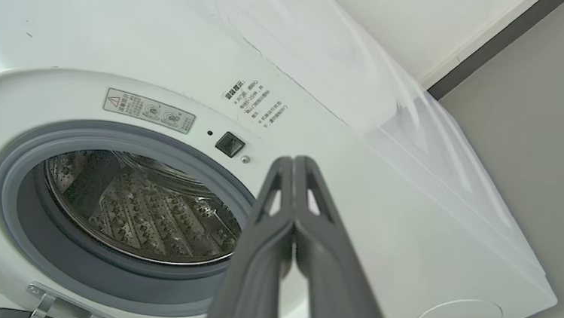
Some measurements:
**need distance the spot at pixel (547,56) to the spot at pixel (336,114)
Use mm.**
The distance is about 688mm.

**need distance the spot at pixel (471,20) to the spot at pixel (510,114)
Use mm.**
The distance is about 245mm.

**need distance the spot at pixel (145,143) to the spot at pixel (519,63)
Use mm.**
The distance is about 818mm.

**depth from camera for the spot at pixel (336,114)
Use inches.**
12.6in from the camera.

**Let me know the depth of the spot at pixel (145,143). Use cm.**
Roughly 37.2cm from the viewpoint.

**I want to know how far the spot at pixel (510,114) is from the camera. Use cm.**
Its depth is about 74.5cm.

